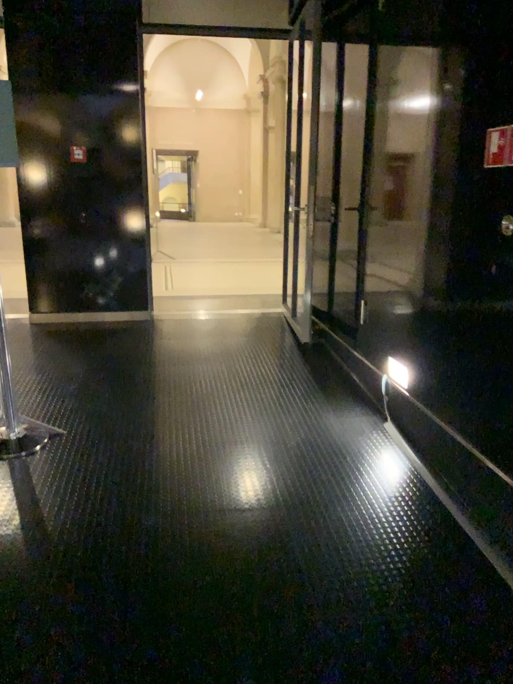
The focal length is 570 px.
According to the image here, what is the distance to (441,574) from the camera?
215 centimetres

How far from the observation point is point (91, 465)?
2852mm

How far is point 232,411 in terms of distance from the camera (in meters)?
3.48

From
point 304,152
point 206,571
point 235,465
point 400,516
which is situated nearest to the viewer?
point 206,571

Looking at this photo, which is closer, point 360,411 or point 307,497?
point 307,497

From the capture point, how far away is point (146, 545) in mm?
2277

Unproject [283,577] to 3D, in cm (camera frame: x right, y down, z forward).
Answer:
(10, 90, 212)

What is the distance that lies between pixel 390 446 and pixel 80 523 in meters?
1.63

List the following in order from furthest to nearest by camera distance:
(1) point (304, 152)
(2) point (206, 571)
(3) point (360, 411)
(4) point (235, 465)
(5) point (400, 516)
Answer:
(1) point (304, 152) > (3) point (360, 411) > (4) point (235, 465) > (5) point (400, 516) > (2) point (206, 571)

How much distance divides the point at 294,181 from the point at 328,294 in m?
0.87

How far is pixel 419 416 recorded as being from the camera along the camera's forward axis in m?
3.02

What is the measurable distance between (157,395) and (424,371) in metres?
1.67

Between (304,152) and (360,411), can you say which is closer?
(360,411)

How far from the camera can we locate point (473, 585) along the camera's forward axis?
2.11 metres

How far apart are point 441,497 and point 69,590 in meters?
1.64

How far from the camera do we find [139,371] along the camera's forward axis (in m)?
4.13

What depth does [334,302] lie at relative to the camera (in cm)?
434

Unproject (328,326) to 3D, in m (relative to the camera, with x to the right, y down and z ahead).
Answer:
(0.56, -0.06, 4.34)

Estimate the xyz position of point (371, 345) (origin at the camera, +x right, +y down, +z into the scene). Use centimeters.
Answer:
(78, 7, 383)

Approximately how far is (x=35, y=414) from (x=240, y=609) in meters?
1.90

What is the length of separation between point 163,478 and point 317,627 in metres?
1.11

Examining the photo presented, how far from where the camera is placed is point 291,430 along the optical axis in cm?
327

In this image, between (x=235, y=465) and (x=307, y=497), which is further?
(x=235, y=465)
